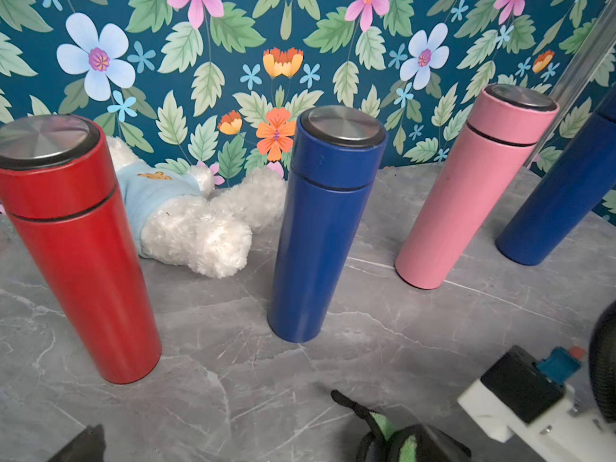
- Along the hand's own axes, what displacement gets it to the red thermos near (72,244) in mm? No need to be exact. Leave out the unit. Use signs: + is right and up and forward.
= (-118, 10, 117)
